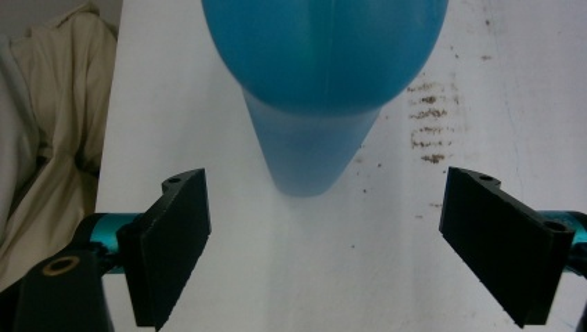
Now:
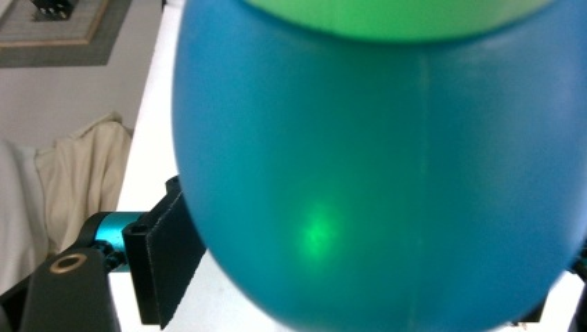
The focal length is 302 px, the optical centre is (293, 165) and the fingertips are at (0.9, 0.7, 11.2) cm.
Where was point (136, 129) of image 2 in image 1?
[120, 32]
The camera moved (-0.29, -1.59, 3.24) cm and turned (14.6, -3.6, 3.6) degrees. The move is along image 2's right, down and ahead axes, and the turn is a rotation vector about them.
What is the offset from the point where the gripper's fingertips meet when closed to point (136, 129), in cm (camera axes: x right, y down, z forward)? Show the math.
Same point in image 1: (120, 32)
Lens distortion: too large to triangulate
Depth ≈ 23.7 cm
Right of the camera = (x − centre x) × depth ÷ focal length = (136 − 293) × 23.7 ÷ 302 = -12.3 cm
Down from the camera = (y − centre y) × depth ÷ focal length = (129 − 165) × 23.7 ÷ 302 = -2.8 cm
Offset = (right, down, depth) − fingertips = (-12.3, -2.8, 23.7) − (0.9, 0.7, 11.2) = (-13.2, -3.5, 12.5) cm
If I closed now, would that point be between the fingertips? no
